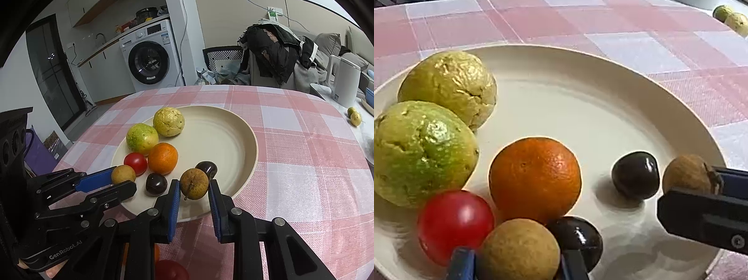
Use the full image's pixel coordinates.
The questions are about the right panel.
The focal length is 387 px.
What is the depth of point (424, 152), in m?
0.15
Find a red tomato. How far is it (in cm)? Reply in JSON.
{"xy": [454, 226], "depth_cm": 14.0}
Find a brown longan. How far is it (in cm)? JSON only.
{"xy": [518, 262], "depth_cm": 11.2}
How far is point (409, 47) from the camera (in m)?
0.31
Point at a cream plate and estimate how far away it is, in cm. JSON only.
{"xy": [589, 93], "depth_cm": 25.4}
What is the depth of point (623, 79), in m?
0.24
